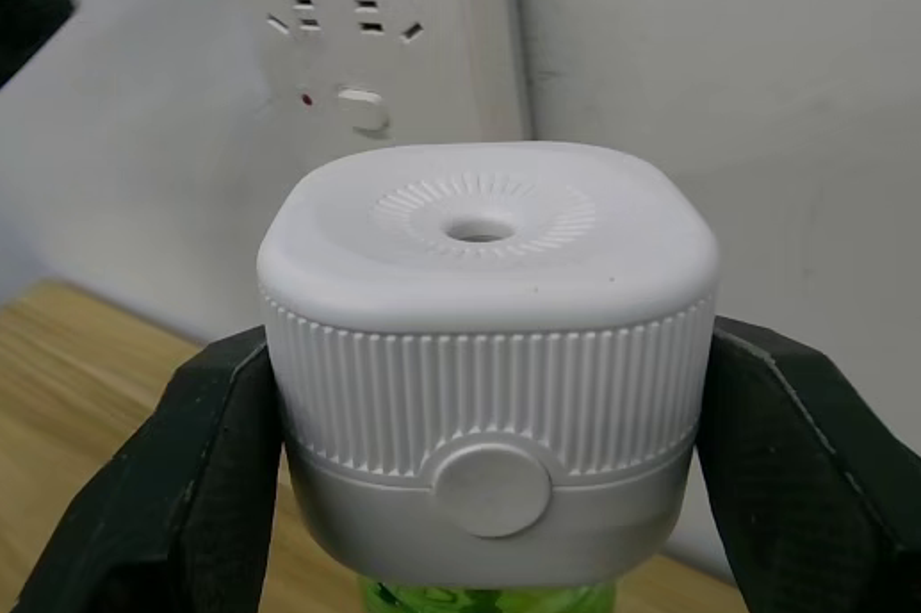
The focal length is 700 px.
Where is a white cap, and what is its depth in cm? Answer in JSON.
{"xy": [489, 312], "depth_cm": 7.0}
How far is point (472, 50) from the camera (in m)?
0.183
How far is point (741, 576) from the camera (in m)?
0.080
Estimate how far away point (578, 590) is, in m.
0.090
